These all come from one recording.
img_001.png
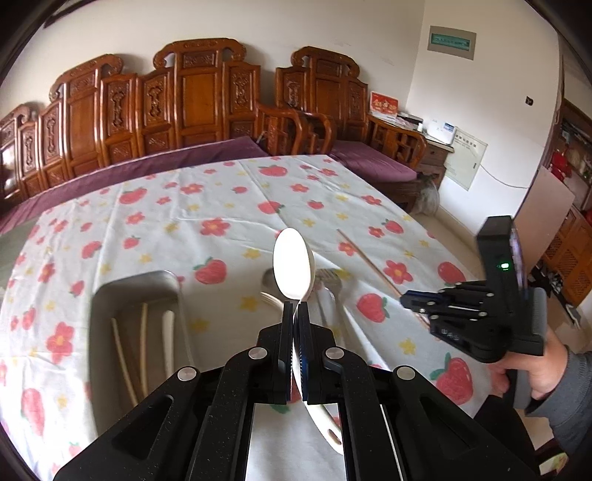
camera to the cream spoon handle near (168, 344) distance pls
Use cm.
21.8 centimeters
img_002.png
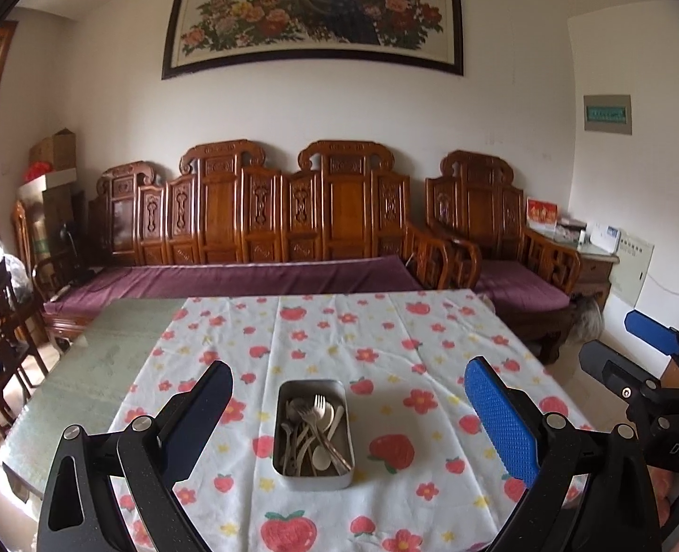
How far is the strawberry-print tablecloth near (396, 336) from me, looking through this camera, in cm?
73.9 centimeters
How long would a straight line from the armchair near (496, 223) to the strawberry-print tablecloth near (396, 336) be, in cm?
125.7 centimeters
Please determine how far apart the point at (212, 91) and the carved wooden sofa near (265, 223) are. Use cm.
86.3 centimeters
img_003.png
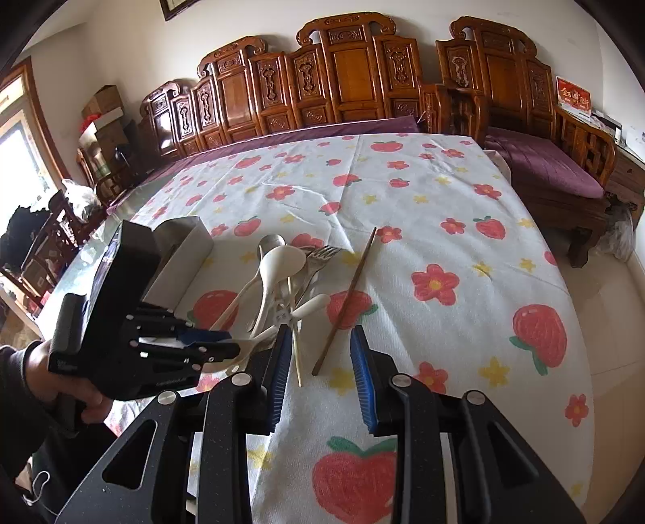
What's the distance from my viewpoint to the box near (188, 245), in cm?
32.3 centimeters
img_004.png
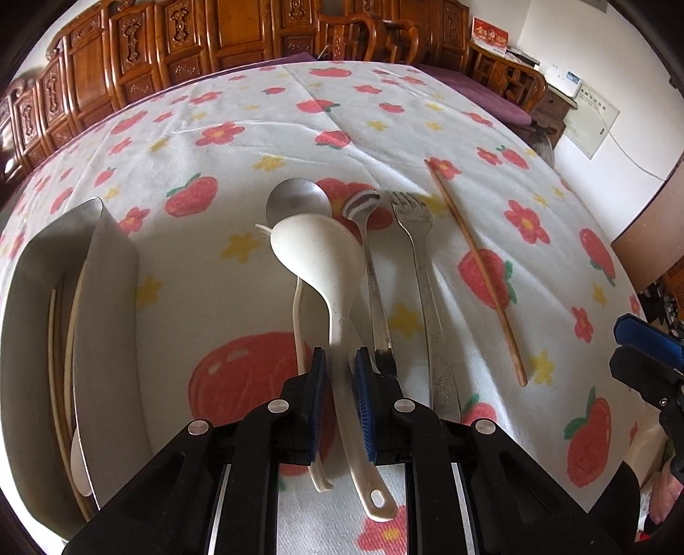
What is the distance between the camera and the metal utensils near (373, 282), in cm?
15.4 centimeters
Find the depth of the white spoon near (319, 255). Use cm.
12.5 centimeters
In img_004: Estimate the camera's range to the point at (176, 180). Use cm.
18.9 centimeters
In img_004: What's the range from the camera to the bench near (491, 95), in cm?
70.7 centimeters
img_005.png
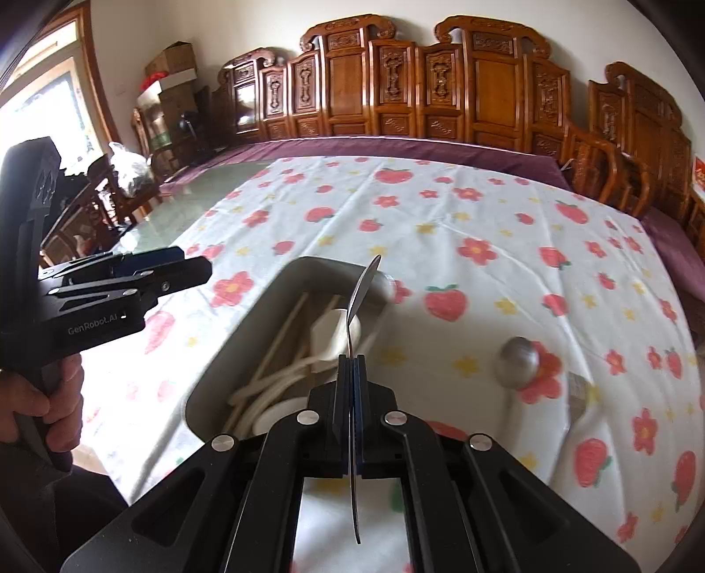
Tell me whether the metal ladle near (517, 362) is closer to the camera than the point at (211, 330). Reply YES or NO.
YES
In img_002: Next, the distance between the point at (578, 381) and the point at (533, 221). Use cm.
106.6 centimeters
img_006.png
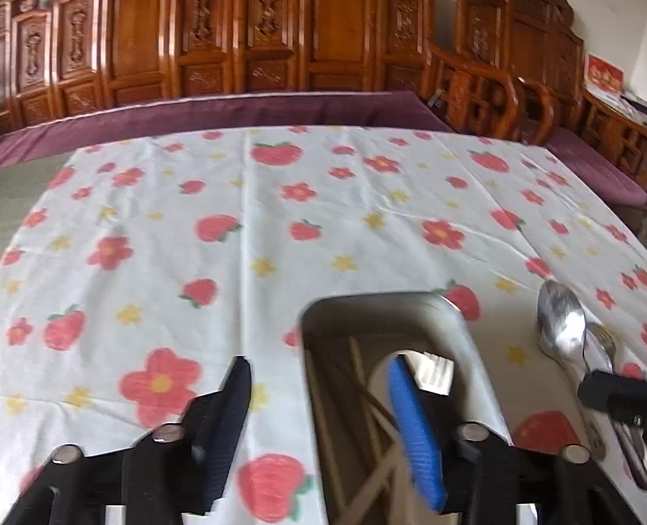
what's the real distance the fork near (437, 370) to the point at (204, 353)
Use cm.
18.0 centimeters
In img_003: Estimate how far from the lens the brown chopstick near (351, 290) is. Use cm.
26.7 centimeters
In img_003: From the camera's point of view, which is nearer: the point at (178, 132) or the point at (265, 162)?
The point at (265, 162)
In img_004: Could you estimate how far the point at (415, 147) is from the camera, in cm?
23.4 centimeters
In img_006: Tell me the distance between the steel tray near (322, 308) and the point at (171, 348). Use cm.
13.2 centimeters
